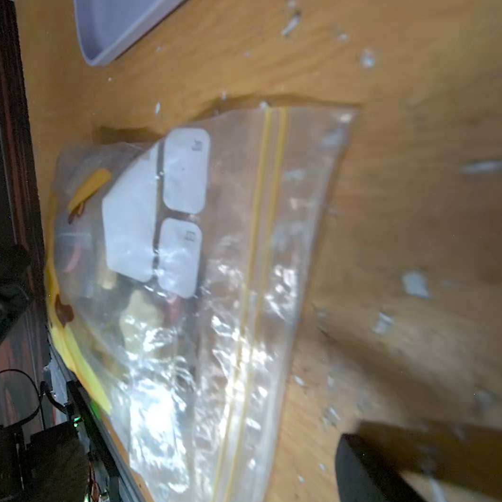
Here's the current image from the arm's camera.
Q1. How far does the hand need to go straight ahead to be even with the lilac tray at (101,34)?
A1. About 17.9 cm.

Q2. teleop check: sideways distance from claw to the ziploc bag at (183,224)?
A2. Left: 1.0 cm.

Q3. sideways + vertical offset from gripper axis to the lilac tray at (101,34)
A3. Left: 6.8 cm / up: 12.5 cm.

